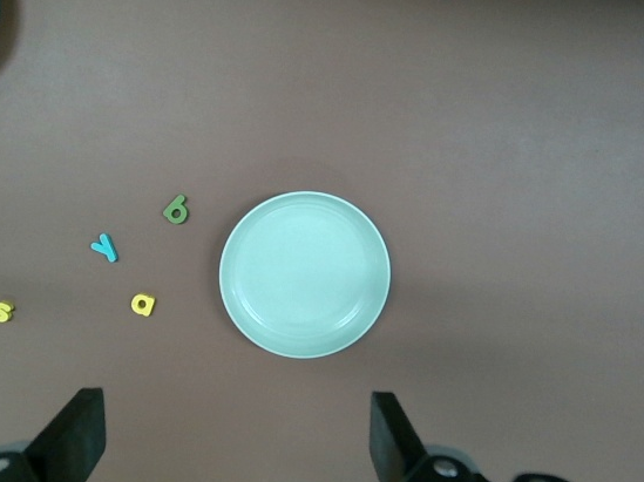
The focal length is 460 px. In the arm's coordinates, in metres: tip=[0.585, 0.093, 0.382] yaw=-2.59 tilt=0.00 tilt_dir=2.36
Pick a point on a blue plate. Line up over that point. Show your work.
Blue plate: at (306, 266)
Where the gripper would land: (259, 249)
Gap right in the image ≈ 0.056 m
Gap up in the image ≈ -0.022 m
Image right, in the arm's axes = (cos(yaw), sin(yaw)) = (cos(-2.59), sin(-2.59)) = (-0.852, -0.524)
Image up, in the arm's axes = (-sin(yaw), cos(yaw)) = (0.524, -0.852)
Move = gap right * image right + gap up * image up = 0.056 * (-0.852, -0.524) + (-0.022) * (0.524, -0.852) = (-0.059, -0.011) m
New position = tip + move = (0.585, 0.093) + (-0.059, -0.011) = (0.526, 0.082) m
Distance to move = sqrt((-0.059)^2 + (-0.011)^2) = 0.060 m
Already lined up (within 0.02 m)? 0.060 >= 0.02, so no
